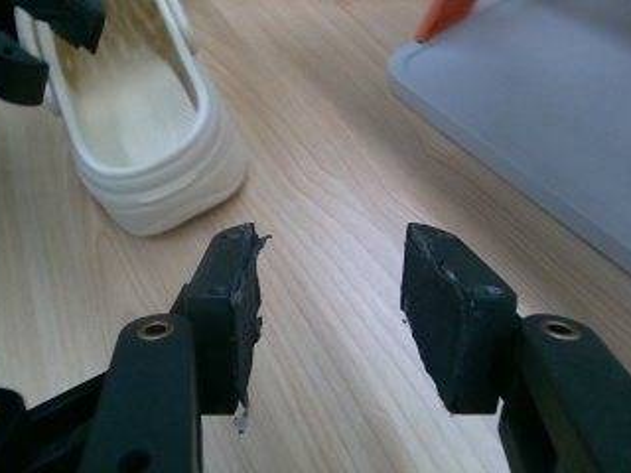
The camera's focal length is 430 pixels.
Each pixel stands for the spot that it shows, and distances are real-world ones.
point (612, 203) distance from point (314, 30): 22.4 cm
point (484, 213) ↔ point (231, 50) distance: 22.0 cm
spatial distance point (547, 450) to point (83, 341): 20.9 cm
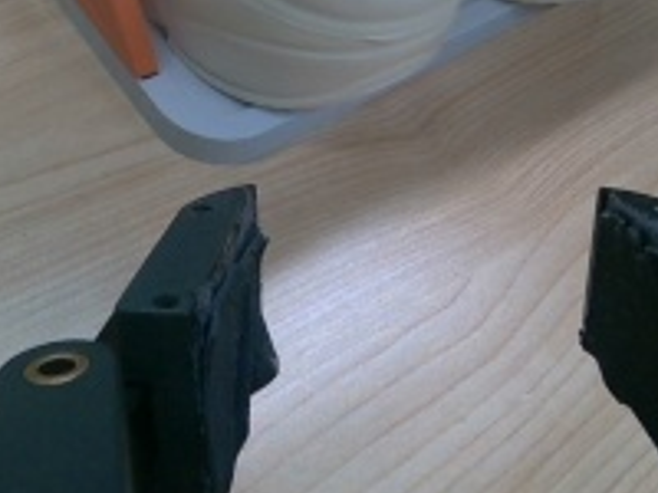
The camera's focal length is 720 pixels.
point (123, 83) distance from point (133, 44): 1.6 cm
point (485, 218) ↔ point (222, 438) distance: 14.9 cm
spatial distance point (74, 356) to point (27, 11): 17.5 cm
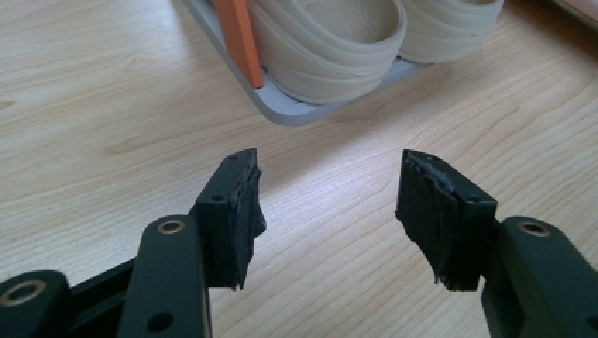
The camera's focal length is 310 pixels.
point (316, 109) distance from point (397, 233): 9.5 cm
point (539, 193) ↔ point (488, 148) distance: 4.8 cm
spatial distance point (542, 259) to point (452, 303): 13.9 cm
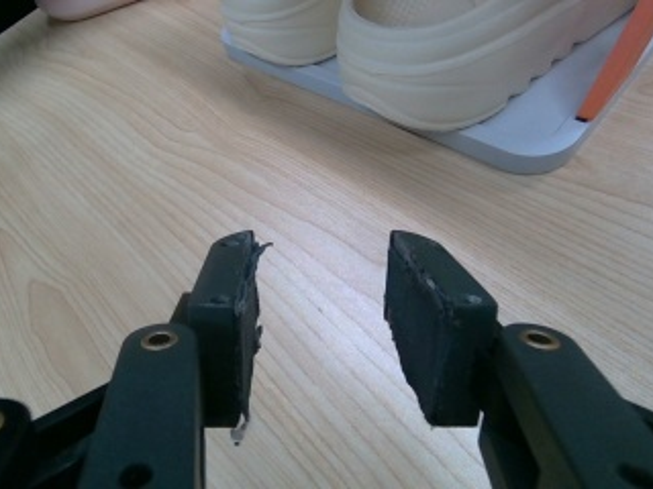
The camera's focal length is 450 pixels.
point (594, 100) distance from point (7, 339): 30.6 cm
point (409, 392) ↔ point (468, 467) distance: 3.1 cm
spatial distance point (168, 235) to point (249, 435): 11.6 cm
